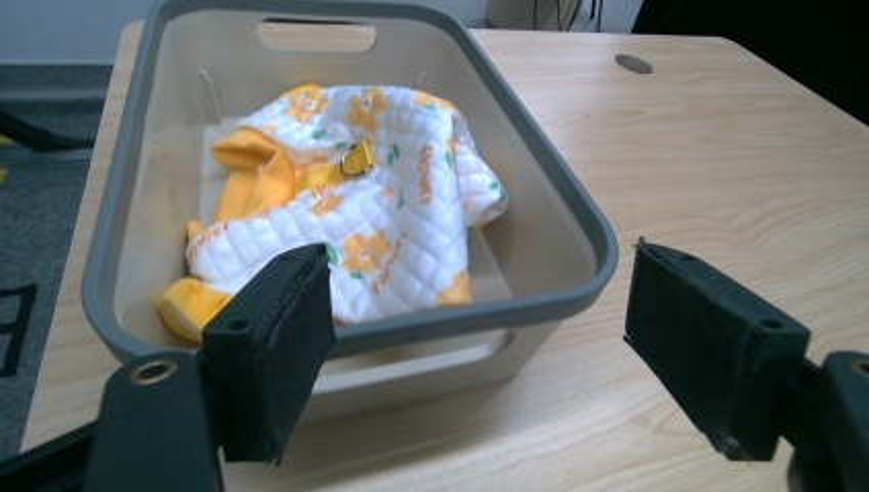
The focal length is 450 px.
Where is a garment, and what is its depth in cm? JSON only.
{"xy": [390, 216], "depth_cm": 22.7}
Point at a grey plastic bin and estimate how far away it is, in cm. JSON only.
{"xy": [210, 74], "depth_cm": 30.7}
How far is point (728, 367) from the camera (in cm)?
7.1
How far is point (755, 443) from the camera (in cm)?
7.0
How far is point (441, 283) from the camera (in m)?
0.180
